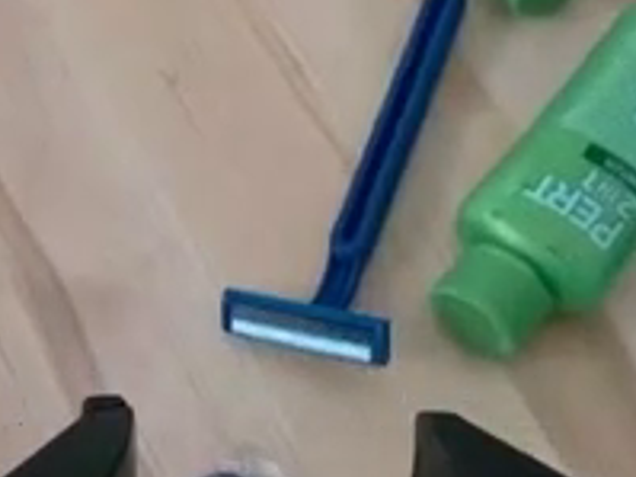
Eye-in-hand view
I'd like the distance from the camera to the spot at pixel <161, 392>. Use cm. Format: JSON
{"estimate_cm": 24.6}
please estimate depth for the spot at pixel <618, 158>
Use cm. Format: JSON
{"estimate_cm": 25.1}
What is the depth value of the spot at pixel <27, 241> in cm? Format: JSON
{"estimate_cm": 26.2}
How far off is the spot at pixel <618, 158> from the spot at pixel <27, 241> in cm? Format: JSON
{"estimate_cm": 14.5}
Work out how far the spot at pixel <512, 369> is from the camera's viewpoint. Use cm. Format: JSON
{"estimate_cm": 25.5}
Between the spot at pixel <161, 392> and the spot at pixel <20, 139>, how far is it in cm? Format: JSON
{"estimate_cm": 8.3}
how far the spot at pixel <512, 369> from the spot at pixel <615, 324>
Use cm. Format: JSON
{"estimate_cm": 2.8}
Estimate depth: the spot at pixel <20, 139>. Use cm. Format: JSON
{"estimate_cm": 27.6}
